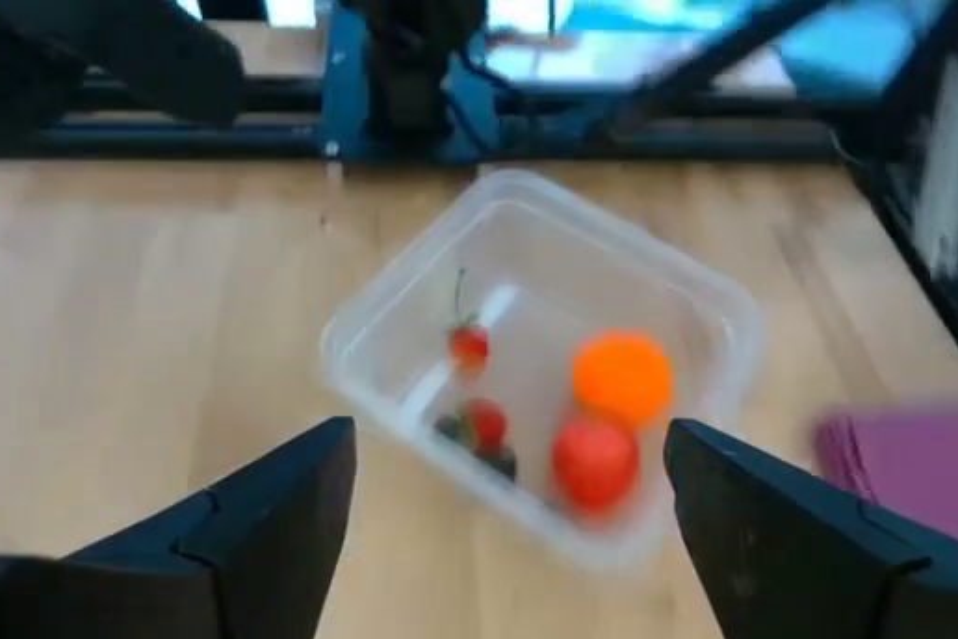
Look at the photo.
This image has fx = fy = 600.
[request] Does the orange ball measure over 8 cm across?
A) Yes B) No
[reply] B)
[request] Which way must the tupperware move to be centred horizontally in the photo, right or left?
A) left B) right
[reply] A)
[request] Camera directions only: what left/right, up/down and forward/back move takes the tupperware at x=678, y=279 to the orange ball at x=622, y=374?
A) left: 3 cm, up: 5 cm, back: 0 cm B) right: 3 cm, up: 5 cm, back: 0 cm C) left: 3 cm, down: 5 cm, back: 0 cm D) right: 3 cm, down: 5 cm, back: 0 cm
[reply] C)
